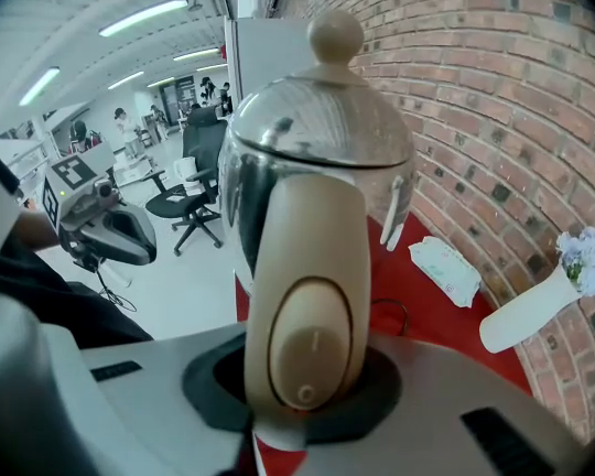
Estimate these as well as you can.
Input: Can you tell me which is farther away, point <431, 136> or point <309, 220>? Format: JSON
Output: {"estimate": "point <431, 136>"}
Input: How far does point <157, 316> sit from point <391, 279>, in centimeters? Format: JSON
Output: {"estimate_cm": 145.1}
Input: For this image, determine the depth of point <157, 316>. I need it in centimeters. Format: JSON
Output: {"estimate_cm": 92.8}
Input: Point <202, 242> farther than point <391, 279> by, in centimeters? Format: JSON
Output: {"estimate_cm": 104.6}
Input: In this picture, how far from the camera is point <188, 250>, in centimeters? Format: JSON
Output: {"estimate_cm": 134.1}
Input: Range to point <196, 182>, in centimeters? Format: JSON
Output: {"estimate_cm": 116.1}
